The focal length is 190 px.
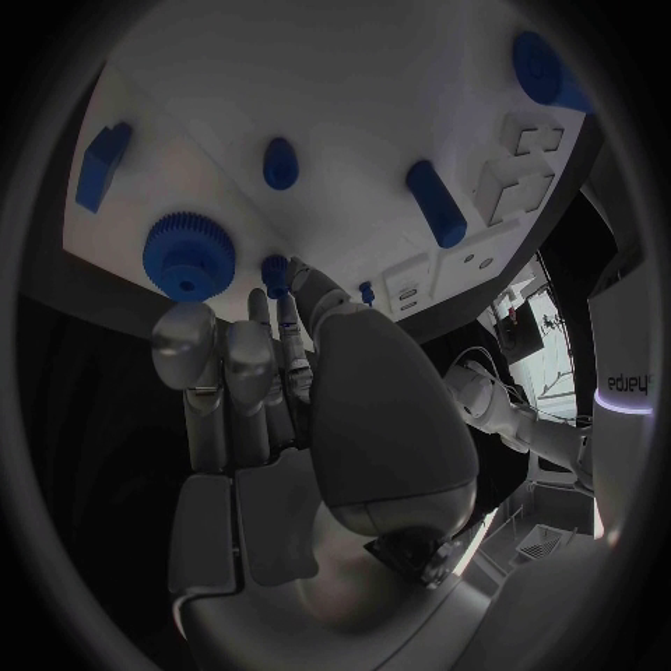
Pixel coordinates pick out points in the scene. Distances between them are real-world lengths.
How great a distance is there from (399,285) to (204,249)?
0.612 feet

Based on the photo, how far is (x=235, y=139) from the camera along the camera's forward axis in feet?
0.172

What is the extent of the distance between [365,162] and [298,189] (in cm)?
3.4

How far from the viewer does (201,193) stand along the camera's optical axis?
0.073 metres

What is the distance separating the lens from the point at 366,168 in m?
0.078

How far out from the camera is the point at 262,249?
0.397 ft

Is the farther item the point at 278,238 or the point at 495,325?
the point at 495,325

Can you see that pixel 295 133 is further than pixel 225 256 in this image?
No

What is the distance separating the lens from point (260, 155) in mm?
62

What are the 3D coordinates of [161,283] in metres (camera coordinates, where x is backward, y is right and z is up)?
(-0.089, -0.104, 0.026)

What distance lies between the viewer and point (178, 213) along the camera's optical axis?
0.075 meters

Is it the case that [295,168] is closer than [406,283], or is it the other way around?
[295,168]

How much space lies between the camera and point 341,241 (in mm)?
120

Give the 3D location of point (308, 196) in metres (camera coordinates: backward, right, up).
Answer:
(-0.085, -0.011, 0.056)

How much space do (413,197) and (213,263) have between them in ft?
0.413

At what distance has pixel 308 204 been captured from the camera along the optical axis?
89 millimetres

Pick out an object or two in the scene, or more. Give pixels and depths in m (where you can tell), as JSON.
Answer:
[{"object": "white arm casing", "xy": [625, 385]}, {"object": "blue gear", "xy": [189, 255], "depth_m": 0.085}]

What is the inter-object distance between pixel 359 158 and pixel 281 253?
0.252 feet
